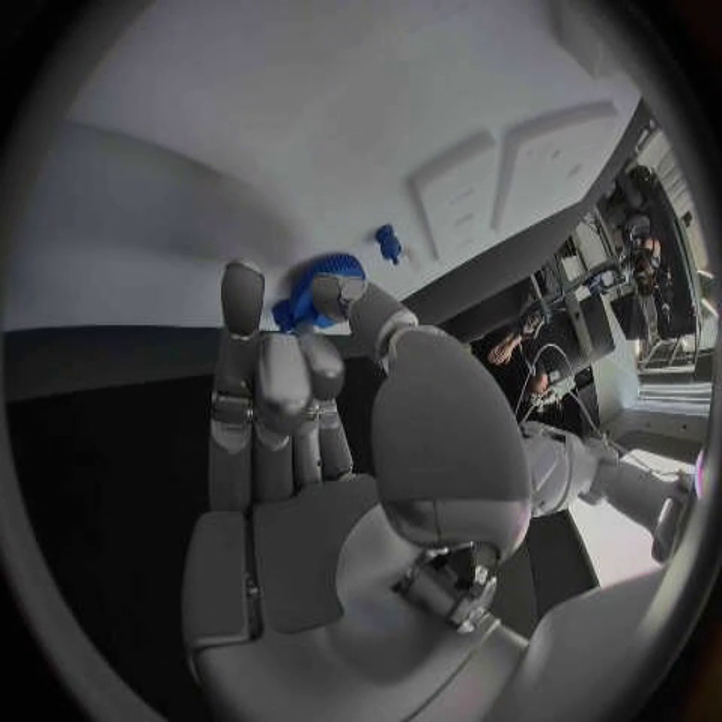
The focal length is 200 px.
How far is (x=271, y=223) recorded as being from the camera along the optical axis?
0.278 feet

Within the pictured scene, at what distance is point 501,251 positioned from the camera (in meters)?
0.24

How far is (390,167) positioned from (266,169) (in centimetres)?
5.6

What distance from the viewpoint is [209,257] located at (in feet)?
0.27

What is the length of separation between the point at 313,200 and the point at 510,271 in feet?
1.51

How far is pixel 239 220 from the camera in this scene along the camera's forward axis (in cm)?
7.4

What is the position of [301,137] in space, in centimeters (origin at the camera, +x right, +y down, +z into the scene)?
(-1.9, -6.2, 5.3)

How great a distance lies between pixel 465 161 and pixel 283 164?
0.09 m

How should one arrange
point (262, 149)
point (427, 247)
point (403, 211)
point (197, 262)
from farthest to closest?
point (427, 247)
point (403, 211)
point (197, 262)
point (262, 149)

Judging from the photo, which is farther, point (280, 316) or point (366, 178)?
point (280, 316)

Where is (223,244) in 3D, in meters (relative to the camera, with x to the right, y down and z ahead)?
(-0.065, -0.046, 0.081)

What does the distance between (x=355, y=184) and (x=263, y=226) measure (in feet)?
0.15

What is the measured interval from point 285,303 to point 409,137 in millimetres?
123

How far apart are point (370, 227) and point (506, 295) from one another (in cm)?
133.5

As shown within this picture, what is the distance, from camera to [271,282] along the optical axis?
0.13m

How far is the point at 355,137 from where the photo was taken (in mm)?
60

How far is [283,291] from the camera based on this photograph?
14.1cm

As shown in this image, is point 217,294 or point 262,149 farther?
point 217,294

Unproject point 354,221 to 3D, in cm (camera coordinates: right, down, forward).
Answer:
(0.0, -6.4, 10.7)

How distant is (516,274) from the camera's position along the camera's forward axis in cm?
39.2

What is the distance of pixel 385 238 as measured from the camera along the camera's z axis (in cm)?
11.9

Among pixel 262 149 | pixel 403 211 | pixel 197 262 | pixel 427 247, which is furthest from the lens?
pixel 427 247

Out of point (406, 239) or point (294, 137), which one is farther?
point (406, 239)
